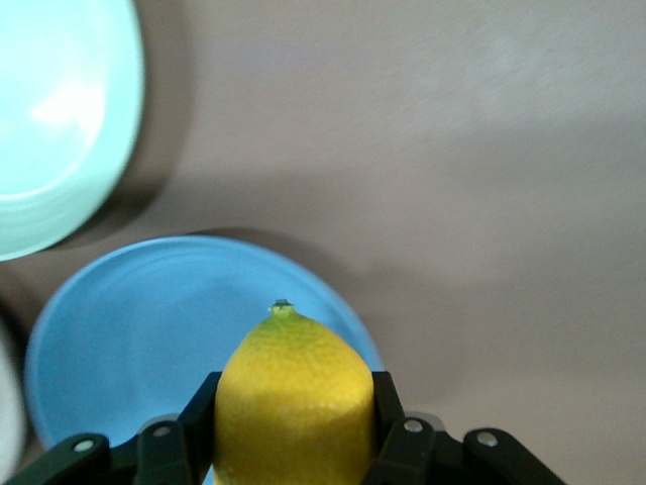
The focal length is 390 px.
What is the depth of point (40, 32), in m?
0.20
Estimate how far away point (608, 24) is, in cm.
18.6
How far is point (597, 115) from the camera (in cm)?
19.7
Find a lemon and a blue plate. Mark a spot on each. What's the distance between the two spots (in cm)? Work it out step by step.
Lemon: pixel (294, 395), depth ~ 12.0 cm
Blue plate: pixel (122, 334), depth ~ 23.4 cm
Offset in the image plane ~ 11.3 cm
Depth offset = 23.4 - 12.0 = 11.4 cm
Distance = sqrt(offset in the image plane**2 + depth offset**2) = sqrt(11.3**2 + 11.4**2) = 16.1 cm
